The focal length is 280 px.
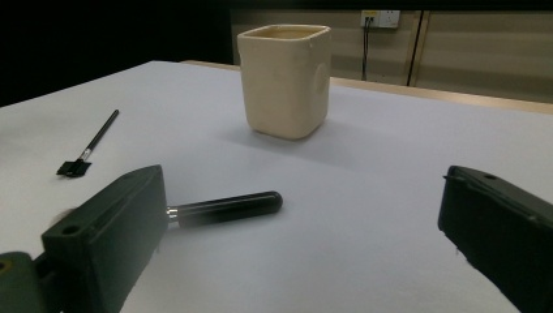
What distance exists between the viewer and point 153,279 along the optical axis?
0.180 m

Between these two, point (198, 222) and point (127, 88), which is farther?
point (127, 88)

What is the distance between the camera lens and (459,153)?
0.278 meters

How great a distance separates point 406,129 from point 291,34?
0.173 meters

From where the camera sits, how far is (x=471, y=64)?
1257mm

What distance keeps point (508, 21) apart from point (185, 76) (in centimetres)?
130.1

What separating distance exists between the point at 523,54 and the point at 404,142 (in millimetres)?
1277

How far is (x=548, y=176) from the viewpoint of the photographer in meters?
0.240

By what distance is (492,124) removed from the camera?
32.3 centimetres

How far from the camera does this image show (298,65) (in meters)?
0.267

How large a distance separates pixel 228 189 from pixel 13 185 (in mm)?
216

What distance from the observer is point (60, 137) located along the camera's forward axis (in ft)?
1.175

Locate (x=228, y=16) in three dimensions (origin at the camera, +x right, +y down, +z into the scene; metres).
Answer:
(-0.229, -0.676, 1.367)

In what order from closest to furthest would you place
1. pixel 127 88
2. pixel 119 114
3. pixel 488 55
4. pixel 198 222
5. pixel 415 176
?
pixel 198 222 < pixel 415 176 < pixel 119 114 < pixel 127 88 < pixel 488 55

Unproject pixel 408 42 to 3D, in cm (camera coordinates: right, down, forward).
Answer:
(62.9, -53.7, 133.4)

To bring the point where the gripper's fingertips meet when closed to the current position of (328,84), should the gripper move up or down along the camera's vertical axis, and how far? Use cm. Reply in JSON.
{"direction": "up", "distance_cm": 8.8}

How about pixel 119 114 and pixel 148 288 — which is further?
pixel 119 114

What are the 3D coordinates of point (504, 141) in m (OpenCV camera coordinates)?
(0.236, -0.015, 0.291)

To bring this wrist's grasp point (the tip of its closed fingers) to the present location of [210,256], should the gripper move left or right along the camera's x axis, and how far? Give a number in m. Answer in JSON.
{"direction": "left", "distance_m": 0.053}

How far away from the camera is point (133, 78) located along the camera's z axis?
0.556 metres

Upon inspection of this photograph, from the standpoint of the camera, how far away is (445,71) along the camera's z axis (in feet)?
4.334

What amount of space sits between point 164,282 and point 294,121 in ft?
0.621

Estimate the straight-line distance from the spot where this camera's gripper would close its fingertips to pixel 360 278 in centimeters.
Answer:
10.0

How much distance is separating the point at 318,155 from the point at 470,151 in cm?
14.9

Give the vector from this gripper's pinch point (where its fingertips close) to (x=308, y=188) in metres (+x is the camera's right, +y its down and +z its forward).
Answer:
(0.019, 0.022, 0.135)

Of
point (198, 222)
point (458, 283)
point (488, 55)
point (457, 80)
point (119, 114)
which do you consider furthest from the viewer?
point (457, 80)
